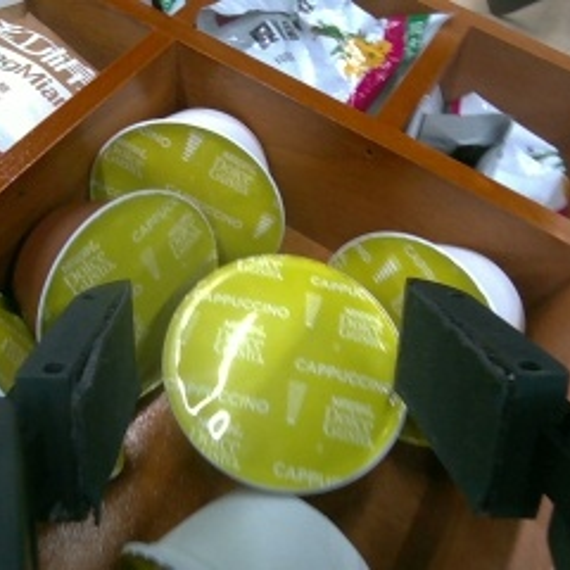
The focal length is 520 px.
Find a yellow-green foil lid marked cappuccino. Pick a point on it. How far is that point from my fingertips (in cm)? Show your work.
Where the fingertips would meet: pixel (262, 319), depth ≈ 11.4 cm
Yellow-green foil lid marked cappuccino: pixel (279, 352), depth ≈ 11.2 cm
Ahead = object depth - fingertip depth = 11.2 - 11.4 = -0.2 cm
Right of the fingertips ≈ 0.3 cm
Down from the fingertips ≈ 0.7 cm
Straight-line distance = √(ahead² + right² + down²) = √((-0.2)² + 0.3² + 0.7²) = 0.8 cm
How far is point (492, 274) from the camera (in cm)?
12.5
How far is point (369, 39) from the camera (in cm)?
15.9
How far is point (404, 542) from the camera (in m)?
0.126
